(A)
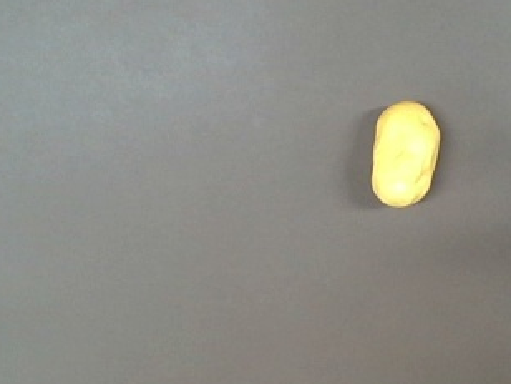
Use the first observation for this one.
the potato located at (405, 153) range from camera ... 0.550 m
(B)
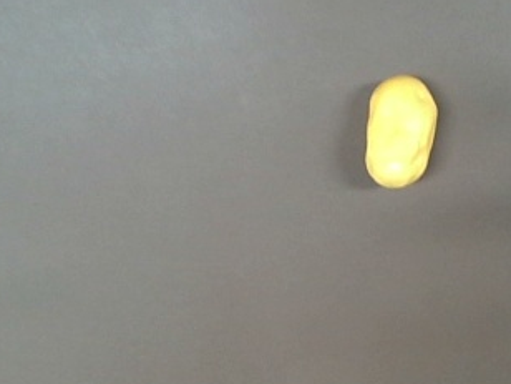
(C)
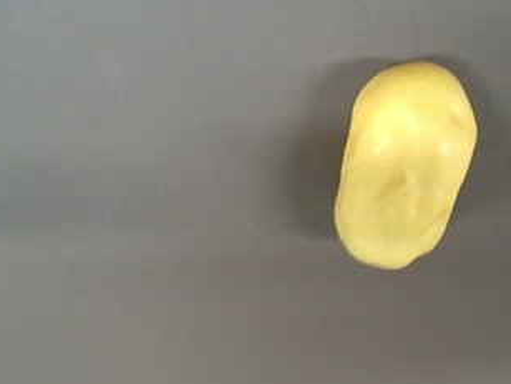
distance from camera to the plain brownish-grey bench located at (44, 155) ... 0.309 m
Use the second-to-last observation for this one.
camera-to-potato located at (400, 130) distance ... 0.518 m
